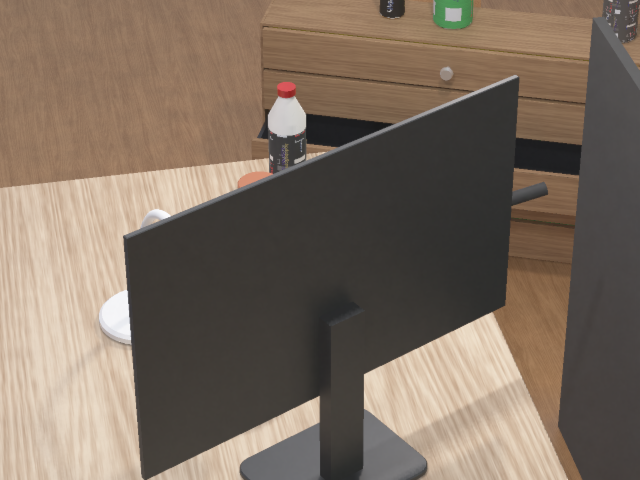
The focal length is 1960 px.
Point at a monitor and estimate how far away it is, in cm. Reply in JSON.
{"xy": [320, 291], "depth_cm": 248.3}
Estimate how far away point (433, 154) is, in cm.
249.4
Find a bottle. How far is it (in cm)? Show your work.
Location: (286, 130)
Endpoints: (268, 128), (305, 128)
Span in pixels = 305 - 268 = 37 px
Physical span ≈ 6.0 cm
Distance = focal length * physical span / span in pixels = 1960 * 6.0 / 37 = 317.8 cm
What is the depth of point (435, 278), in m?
2.615
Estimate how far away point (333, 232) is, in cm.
244.6
